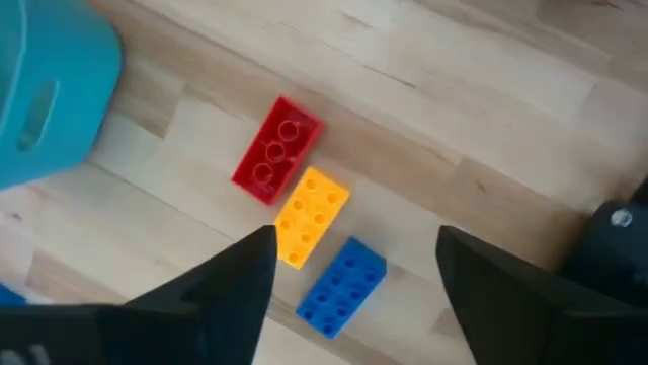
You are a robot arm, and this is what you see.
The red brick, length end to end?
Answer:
6.9 centimetres end to end.
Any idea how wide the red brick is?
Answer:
Something like 3.5 centimetres.
